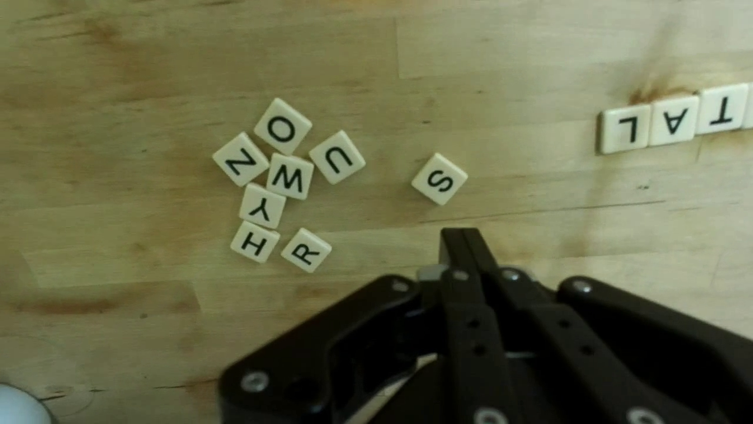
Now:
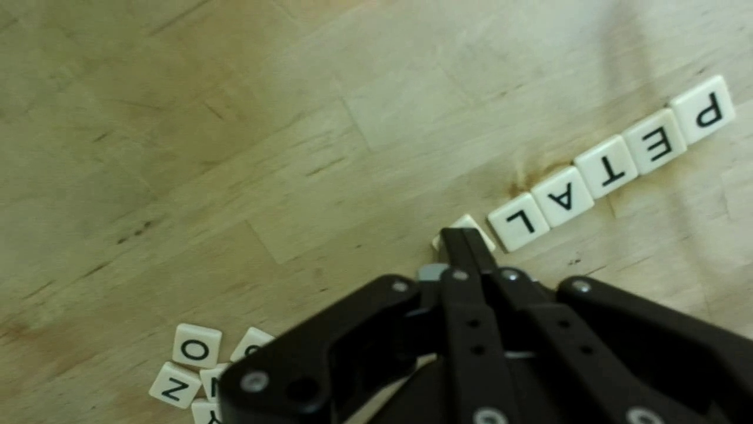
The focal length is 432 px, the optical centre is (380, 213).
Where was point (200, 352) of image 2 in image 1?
[285, 132]
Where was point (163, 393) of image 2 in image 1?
[226, 163]
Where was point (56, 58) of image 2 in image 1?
out of view
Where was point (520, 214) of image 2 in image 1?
[632, 120]
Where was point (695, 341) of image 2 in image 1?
on the gripper
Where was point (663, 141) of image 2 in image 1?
out of view
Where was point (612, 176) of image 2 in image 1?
[721, 119]
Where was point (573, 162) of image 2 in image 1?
[697, 92]
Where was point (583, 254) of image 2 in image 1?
[653, 183]
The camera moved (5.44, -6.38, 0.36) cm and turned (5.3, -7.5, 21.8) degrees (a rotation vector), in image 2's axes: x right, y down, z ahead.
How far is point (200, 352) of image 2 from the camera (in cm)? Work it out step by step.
Same point in image 1: (285, 132)
Lens distortion: small
With the camera's turn undone = (285, 132) rotated by (-5.3, 7.5, -21.8) degrees = (327, 202)
Shift in y = 202 − 352 = -150 px
Pixels from centre = 202 − 213 = -11 px
Depth = (focal length × move down − pixels from centre × move ahead) ÷ shift = (432 × (-6.38) − (-11) × 0.36) ÷ (-150) = (-2756.16 − (-3.96)) ÷ (-150) = -2752.2 ÷ (-150) = 18.3 cm
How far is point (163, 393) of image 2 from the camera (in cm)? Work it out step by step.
Same point in image 1: (226, 163)
Lens distortion: small
With the camera's turn undone = (226, 163) rotated by (-5.3, 7.5, -21.8) degrees = (286, 251)
Shift in y = 251 − 393 = -142 px
Pixels from centre = 251 − 213 = 38 px
Depth = (focal length × move down − pixels from centre × move ahead) ÷ shift = (432 × (-6.38) − 38 × 0.36) ÷ (-142) = (-2756.16 − 13.68) ÷ (-142) = -2769.84 ÷ (-142) = 19.5 cm
